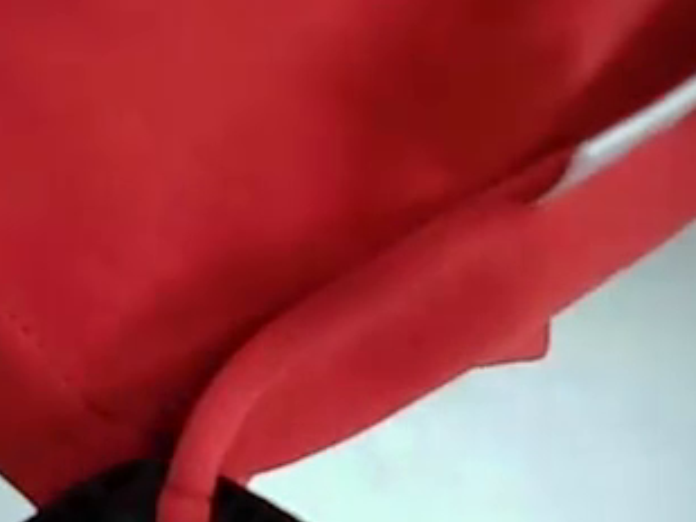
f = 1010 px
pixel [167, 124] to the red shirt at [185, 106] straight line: 3 mm.
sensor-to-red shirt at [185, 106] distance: 137 mm.
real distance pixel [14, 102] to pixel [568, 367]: 95 mm.
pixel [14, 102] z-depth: 133 mm.
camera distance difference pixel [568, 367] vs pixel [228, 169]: 27 mm.
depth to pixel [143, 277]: 145 mm.
